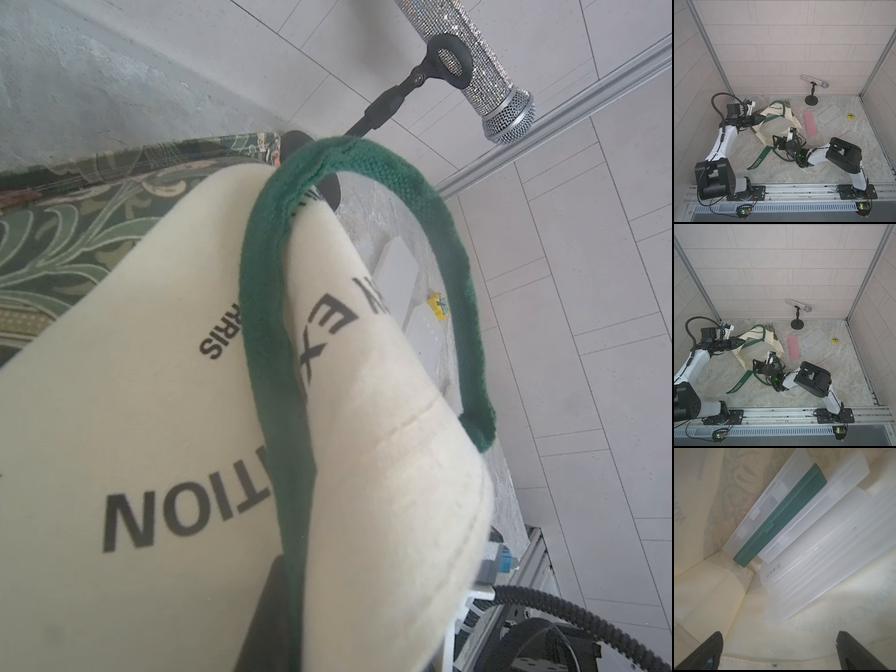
Depth reading at the point at (x=322, y=77)?
Answer:
about 499 millimeters
Now find how far the point at (x=322, y=77) is from the point at (x=568, y=498).
Answer:
about 886 millimeters
Which would the camera see as farther away: the point at (x=588, y=100) or the point at (x=568, y=498)?
Answer:
the point at (x=568, y=498)
What distance separates the point at (x=35, y=26) from the camera?
Answer:
about 292 millimeters
whether the point at (x=56, y=156) is farther from the viewer than the point at (x=624, y=425)
Answer:
no
How far from the point at (x=624, y=425) is the point at (x=56, y=156)?
Answer:
about 945 millimeters
Estimate depth: the point at (x=660, y=248).
Answer:
about 703 millimeters
